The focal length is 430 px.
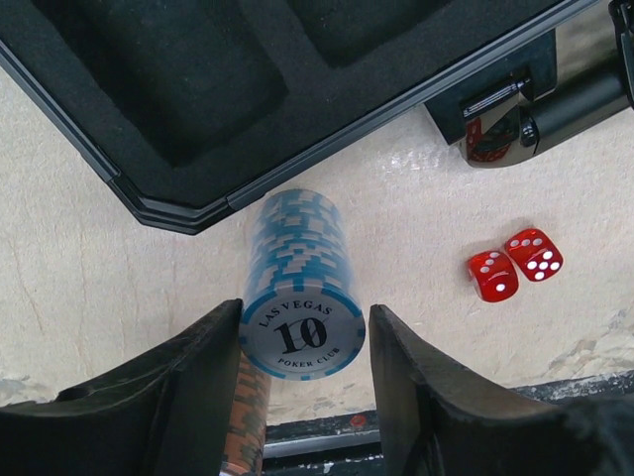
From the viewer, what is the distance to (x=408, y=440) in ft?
0.270

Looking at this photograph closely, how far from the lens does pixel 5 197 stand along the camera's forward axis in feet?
0.585

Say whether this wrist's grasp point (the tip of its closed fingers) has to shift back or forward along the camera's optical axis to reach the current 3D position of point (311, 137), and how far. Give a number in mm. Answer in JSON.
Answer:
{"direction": "back", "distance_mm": 31}

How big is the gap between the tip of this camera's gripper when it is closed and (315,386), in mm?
111

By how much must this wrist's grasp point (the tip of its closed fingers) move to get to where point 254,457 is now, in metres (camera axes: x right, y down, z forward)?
(-0.023, 0.067, 0.030)

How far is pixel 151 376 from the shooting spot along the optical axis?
3.23 inches

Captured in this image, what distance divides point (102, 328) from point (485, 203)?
0.638 feet

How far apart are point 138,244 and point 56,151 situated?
0.049 m

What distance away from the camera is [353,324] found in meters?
0.132

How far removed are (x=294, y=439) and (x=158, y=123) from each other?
0.216 metres

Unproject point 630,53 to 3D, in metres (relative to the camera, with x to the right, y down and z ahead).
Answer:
(0.101, -0.060, 0.134)

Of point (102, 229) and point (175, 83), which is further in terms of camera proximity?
point (102, 229)

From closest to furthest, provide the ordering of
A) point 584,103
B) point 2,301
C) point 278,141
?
point 278,141, point 584,103, point 2,301

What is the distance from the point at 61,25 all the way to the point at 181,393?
0.092m

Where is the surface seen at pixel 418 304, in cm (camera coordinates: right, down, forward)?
(5.2, 3.4, 21.6)

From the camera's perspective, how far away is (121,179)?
4.76 inches

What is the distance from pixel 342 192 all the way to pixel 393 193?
2.3 cm

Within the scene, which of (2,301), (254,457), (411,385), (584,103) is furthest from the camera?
(2,301)

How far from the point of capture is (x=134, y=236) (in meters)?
0.190

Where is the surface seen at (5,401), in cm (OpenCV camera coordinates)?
(-17.2, 9.0, 23.7)

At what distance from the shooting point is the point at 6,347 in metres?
0.218

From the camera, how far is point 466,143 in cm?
14.1

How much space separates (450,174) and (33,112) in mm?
166

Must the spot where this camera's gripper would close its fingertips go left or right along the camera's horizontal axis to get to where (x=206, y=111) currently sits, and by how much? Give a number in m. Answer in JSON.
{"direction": "left", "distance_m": 0.029}

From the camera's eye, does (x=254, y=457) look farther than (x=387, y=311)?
Yes

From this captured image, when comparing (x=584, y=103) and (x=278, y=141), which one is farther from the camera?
(x=584, y=103)

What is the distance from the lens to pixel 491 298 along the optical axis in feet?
0.637
